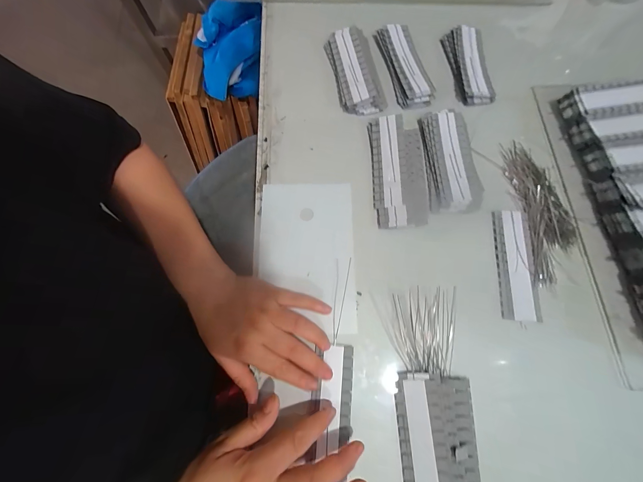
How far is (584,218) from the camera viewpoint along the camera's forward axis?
1.070 feet

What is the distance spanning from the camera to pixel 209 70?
70.6 cm

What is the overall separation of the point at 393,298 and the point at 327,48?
1.207ft

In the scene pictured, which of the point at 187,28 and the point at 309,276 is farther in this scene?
the point at 187,28

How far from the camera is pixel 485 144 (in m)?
0.359

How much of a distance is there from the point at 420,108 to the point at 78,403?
21.40 inches

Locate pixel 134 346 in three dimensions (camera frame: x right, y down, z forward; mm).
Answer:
(-235, 132, 346)

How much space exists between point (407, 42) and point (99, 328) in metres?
0.563

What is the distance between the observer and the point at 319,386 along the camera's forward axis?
0.274 meters

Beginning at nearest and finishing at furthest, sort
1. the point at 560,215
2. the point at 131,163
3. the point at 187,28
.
the point at 131,163 → the point at 560,215 → the point at 187,28

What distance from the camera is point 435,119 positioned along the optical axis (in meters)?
0.355

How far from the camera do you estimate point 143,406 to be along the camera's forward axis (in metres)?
0.321

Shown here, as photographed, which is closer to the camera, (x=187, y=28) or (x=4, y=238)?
(x=4, y=238)

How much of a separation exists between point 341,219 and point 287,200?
71 mm

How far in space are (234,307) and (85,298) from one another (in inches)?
8.42

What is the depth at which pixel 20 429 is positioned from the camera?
0.883ft

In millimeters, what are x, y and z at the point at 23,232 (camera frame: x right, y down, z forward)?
(-331, -9, 307)

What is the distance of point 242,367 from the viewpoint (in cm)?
27.3

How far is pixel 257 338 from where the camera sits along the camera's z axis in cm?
26.1

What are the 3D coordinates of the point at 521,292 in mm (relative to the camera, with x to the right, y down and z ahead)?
(217, 56, 300)

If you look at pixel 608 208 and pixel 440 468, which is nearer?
pixel 440 468

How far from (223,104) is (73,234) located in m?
0.581

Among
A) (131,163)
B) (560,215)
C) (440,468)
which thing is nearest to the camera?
(440,468)
